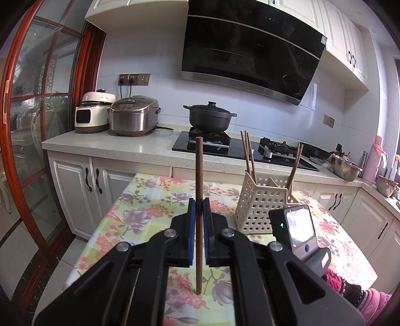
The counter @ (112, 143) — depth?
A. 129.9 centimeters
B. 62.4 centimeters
B. 62.4 centimeters

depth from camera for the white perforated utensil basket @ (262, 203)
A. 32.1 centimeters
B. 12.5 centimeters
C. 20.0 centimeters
A. 32.1 centimeters

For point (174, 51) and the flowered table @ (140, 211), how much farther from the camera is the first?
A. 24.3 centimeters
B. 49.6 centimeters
B. 49.6 centimeters

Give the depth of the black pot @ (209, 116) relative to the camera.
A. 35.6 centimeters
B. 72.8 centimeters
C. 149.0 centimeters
B. 72.8 centimeters

